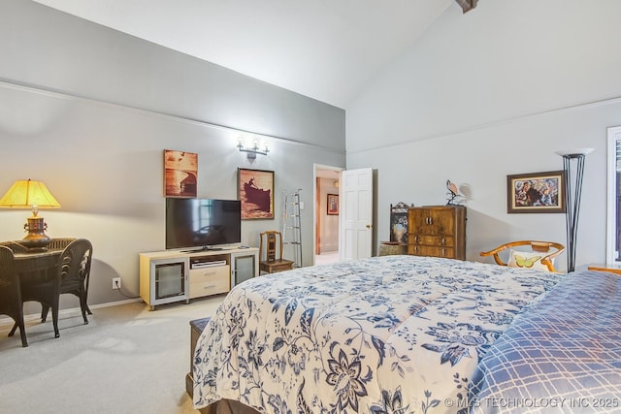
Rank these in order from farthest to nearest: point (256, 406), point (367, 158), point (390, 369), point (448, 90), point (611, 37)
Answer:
point (367, 158)
point (448, 90)
point (611, 37)
point (256, 406)
point (390, 369)

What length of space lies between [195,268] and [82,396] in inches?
76.4

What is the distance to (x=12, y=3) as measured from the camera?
2996mm

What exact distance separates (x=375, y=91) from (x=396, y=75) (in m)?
0.49

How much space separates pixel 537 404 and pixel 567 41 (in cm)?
467

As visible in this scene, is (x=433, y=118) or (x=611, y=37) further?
(x=433, y=118)

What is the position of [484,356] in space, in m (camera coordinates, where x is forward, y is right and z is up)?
(0.74, 0.44, -0.38)

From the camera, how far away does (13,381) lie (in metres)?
1.97

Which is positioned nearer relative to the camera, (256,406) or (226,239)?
(256,406)

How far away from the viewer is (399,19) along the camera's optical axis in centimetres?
452

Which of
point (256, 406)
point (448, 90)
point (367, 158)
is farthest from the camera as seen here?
point (367, 158)

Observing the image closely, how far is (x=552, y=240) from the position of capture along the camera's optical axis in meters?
3.73

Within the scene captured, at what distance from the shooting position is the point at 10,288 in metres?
2.46

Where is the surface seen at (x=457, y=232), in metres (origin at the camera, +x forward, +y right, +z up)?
(4.11, 2.05, -0.35)

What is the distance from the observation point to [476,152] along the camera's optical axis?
4355 millimetres

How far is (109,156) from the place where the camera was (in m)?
3.52

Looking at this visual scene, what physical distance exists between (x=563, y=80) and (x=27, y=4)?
20.1 feet

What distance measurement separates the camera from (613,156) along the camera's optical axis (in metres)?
3.31

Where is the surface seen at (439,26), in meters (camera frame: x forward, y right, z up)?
(4.67, 2.04, 2.87)

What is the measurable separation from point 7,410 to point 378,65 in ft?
19.7

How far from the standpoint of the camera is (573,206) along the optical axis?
354cm

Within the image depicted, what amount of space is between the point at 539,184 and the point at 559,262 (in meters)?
1.00
